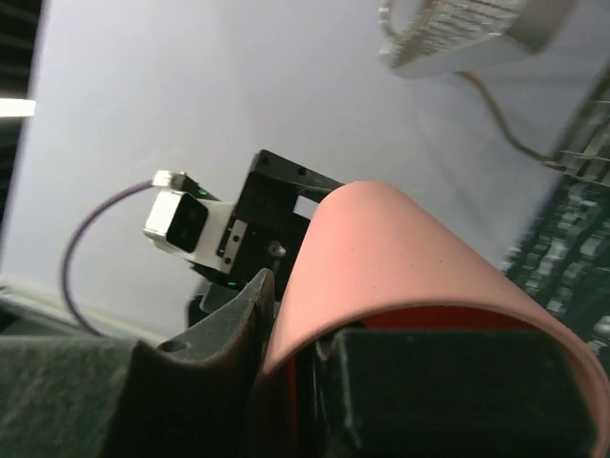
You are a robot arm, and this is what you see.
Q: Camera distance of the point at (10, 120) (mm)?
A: 2208 mm.
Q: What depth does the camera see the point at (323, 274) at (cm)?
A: 10.0 cm.
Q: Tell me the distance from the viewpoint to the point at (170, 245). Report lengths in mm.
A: 292 mm.
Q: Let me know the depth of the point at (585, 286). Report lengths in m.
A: 0.524 m.
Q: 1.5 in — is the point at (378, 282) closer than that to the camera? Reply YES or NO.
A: NO.
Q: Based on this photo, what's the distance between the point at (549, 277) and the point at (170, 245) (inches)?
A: 22.9 in.
